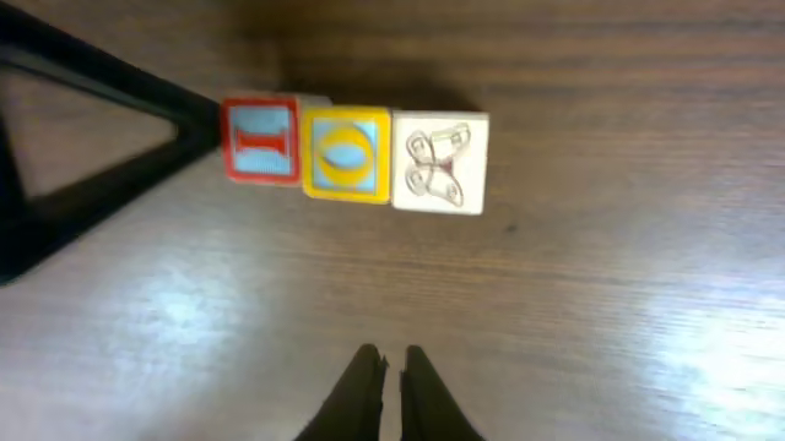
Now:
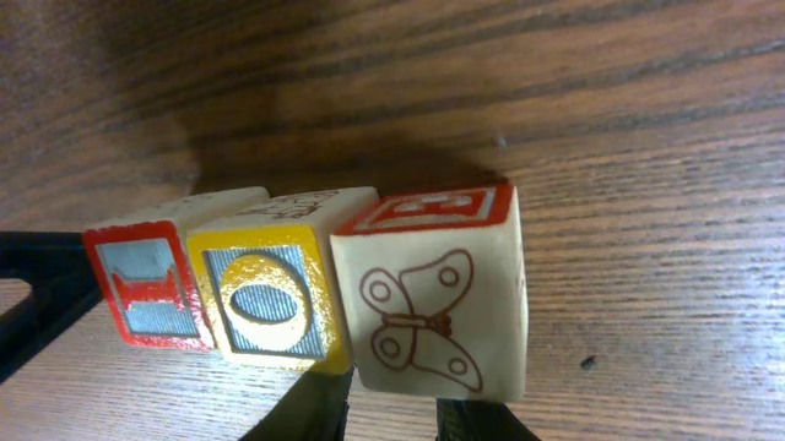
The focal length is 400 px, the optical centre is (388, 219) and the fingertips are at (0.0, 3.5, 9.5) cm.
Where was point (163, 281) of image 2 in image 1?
[276, 135]
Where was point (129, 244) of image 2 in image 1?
[256, 108]
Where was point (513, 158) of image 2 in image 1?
[488, 100]
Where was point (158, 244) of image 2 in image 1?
[280, 110]
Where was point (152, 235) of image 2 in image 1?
[277, 103]
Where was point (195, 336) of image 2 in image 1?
[287, 177]
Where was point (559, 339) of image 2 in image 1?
[497, 213]
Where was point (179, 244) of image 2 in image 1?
[296, 112]
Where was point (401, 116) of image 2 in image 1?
[428, 66]
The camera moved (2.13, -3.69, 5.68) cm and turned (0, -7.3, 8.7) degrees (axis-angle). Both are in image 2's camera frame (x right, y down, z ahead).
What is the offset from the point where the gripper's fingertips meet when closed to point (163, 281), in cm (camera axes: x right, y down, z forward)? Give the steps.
In image 1: (276, 135)
Lens distortion: small
Corrected for the turn = (276, 135) rotated by (0, 7.3, -8.7) degrees = (318, 151)
Disparity in x = 318 - 163 = 155 px
Pixels from centre = 318 - 388 = -70 px
Depth = (focal length * move right - pixels from centre * move ahead) / disparity = (400 * 2.13 - (-70) * 5.68) / 155 = (852 - (-397.6)) / 155 = 1249.6 / 155 = 8.1 cm
Right of the camera = (x - centre x) * depth / focal length = (163 - 388) * 8.1 / 400 = -4.6 cm
Down from the camera = (y - centre y) * depth / focal length = (281 - 219) * 8.1 / 400 = 1.3 cm
Offset = (right, down, depth) - fingertips = (-4.6, 1.3, 8.1) - (0.0, 3.5, 9.5) = (-4.6, -2.2, -1.4) cm
Between the fingers? no
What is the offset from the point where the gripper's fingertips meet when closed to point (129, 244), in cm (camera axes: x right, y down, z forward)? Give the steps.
In image 1: (256, 108)
Lens distortion: small
Corrected for the turn = (256, 108) rotated by (0, 7.3, -8.7) degrees = (296, 129)
Disparity in x = 296 - 129 = 167 px
Pixels from centre = 296 - 388 = -92 px
Depth = (focal length * move right - pixels from centre * move ahead) / disparity = (400 * 2.13 - (-92) * 5.68) / 167 = (852 - (-522.56)) / 167 = 1374.56 / 167 = 8.2 cm
Right of the camera = (x - centre x) * depth / focal length = (129 - 388) * 8.2 / 400 = -5.3 cm
Down from the camera = (y - centre y) * depth / focal length = (244 - 219) * 8.2 / 400 = 0.5 cm
Offset = (right, down, depth) - fingertips = (-5.3, 0.5, 8.2) - (0.0, 3.5, 9.5) = (-5.3, -3.0, -1.3) cm
Between the fingers? no
